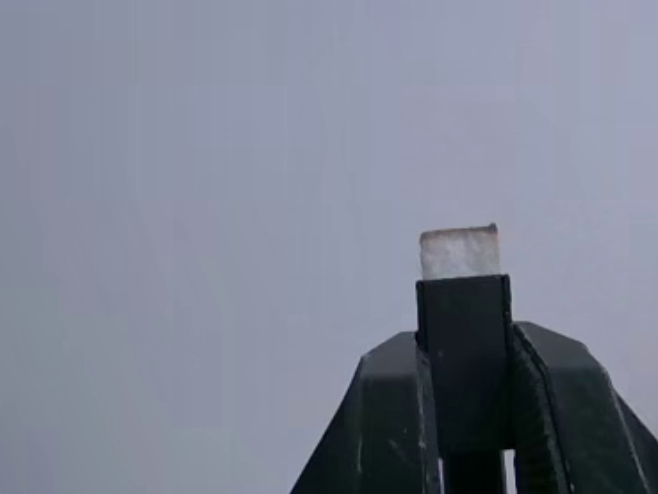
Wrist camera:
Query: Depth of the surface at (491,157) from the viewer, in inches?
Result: around 22.8 in
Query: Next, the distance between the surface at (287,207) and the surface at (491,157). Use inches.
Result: around 6.8 in
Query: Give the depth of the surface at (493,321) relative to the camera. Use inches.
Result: around 3.8 in
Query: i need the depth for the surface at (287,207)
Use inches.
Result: around 23.4 in
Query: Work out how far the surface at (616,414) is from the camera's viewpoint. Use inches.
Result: around 2.8 in
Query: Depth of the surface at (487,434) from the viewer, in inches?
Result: around 3.7 in
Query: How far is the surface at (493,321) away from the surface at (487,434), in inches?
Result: around 0.6 in
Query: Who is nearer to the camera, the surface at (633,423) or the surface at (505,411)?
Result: the surface at (633,423)
